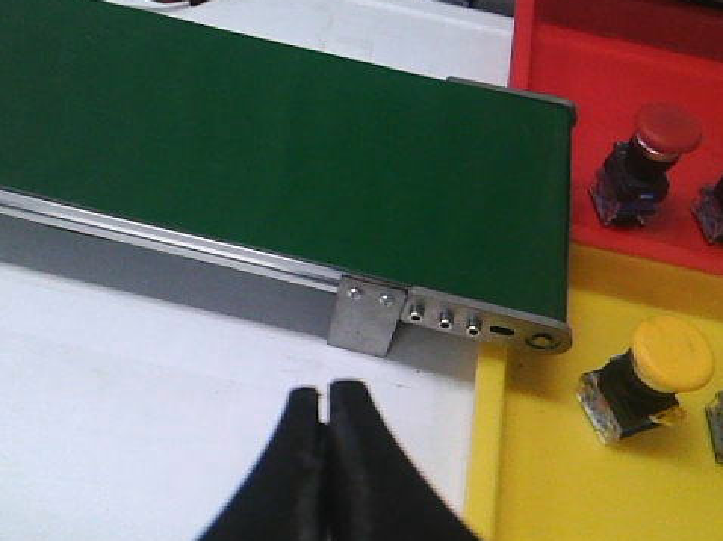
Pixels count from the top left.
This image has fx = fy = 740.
Between the yellow tray seen at [637, 529] and the red tray seen at [610, 49], the distance is 36.7cm.
From the image, the width of the yellow button seen at [670, 351] is estimated at 3.6cm.
As the crow flies, the red button seen at [667, 127] to the yellow button seen at [670, 351] is 14.5cm.
The true width of the red button seen at [667, 127] is 3.6cm.
The scene depth at the red tray seen at [610, 49] is 58.2cm.
Between the red button seen at [667, 127] and the yellow tray seen at [637, 529], the one closer to the camera is the yellow tray.
